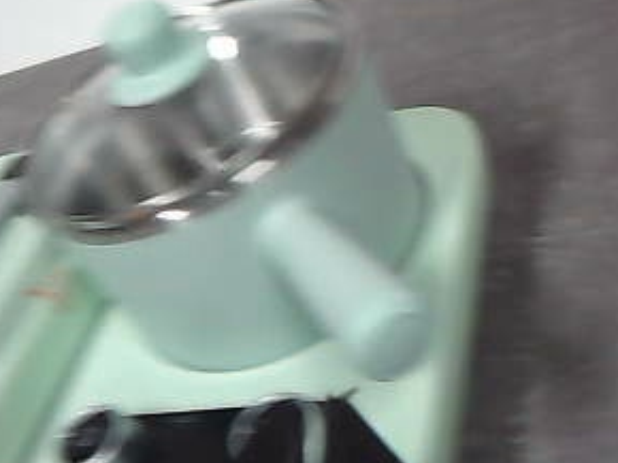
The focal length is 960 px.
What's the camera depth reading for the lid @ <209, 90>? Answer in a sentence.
The range from the camera to the lid @ <209, 90> is 413 mm.
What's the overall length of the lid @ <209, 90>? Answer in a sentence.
Along its longest axis, the lid @ <209, 90> measures 149 mm.
